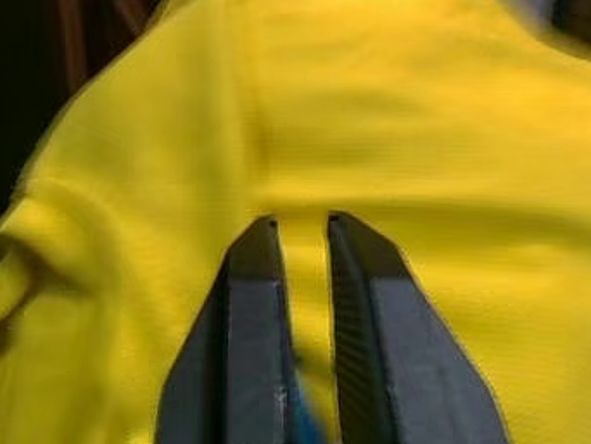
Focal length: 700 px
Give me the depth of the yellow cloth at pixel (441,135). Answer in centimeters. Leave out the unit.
19.0
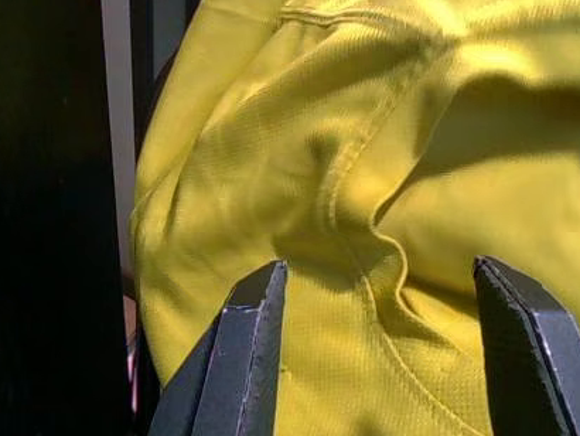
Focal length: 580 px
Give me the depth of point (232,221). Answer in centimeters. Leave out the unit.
19.9
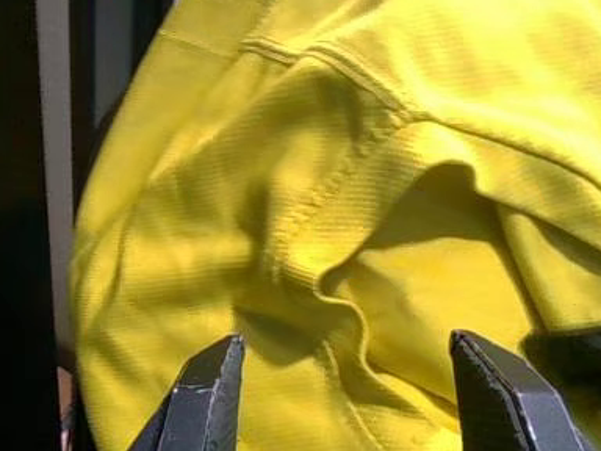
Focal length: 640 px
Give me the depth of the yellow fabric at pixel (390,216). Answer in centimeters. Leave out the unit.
17.3
